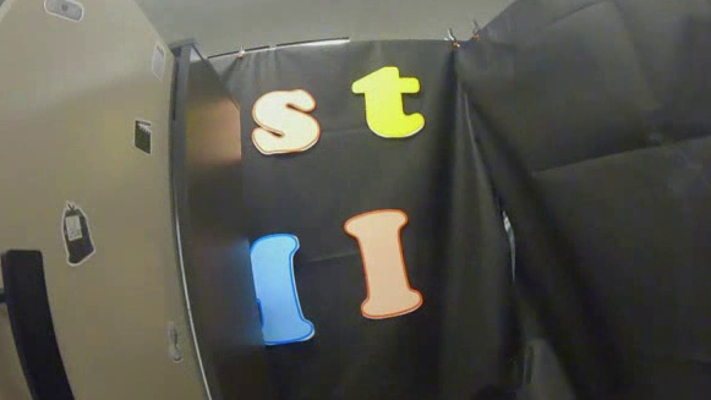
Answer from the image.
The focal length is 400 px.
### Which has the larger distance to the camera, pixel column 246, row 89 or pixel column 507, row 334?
pixel column 246, row 89

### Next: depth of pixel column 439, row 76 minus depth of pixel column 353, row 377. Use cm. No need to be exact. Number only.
29

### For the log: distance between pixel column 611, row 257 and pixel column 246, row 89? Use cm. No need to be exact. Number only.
107

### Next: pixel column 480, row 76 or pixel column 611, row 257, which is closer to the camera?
pixel column 611, row 257

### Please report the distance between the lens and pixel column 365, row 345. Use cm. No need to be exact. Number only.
94

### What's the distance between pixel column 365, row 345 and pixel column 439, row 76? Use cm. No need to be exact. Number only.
95

